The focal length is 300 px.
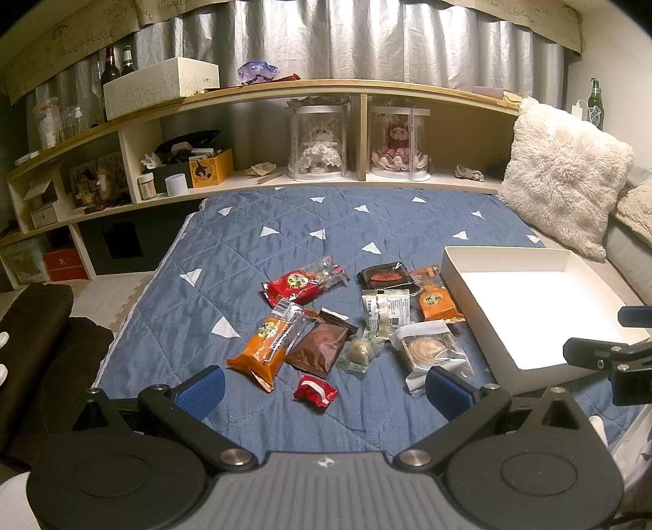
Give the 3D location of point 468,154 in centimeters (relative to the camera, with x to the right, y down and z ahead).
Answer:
(53.6, -53.3, 95.7)

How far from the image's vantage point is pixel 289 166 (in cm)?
82.2

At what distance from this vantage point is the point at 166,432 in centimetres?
7.2

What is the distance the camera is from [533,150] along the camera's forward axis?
59.3 cm

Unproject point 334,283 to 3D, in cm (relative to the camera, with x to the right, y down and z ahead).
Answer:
(1.4, -2.1, 47.1)

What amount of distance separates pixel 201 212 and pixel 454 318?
0.59m

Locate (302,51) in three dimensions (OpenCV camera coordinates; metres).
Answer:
(-0.078, -0.848, 0.793)

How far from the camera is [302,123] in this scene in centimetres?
73.3

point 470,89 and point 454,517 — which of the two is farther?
point 470,89

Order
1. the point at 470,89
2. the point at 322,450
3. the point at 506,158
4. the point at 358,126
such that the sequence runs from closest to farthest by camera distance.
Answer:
the point at 322,450, the point at 358,126, the point at 470,89, the point at 506,158

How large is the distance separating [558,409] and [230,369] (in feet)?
1.06

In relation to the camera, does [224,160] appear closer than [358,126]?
No

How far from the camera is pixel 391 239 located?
574mm

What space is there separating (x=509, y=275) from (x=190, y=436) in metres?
0.58

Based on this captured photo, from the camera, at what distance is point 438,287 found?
1.425 ft

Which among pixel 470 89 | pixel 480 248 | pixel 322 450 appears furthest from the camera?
pixel 470 89

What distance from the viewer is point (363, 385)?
0.33 m

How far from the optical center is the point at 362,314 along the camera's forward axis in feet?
1.38

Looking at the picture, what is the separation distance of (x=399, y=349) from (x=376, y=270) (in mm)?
159

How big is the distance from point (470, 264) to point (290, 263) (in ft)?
1.04

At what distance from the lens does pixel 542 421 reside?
0.07 meters

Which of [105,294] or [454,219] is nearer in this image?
[454,219]

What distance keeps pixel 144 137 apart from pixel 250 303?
791mm
